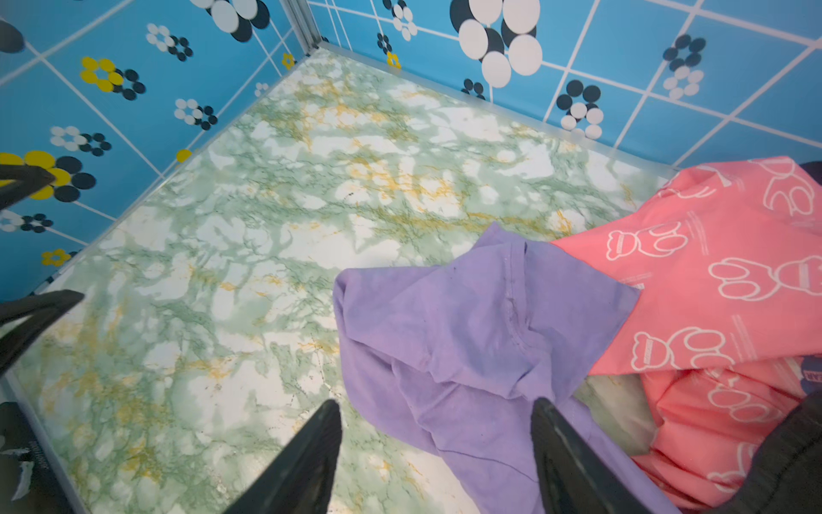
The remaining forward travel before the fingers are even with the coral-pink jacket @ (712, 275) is 15 cm.
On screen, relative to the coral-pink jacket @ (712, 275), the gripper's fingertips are lower.
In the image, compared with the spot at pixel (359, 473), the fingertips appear higher.
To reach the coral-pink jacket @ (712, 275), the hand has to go right.
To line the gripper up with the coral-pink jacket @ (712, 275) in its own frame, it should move 25 cm to the right and 4 cm down.
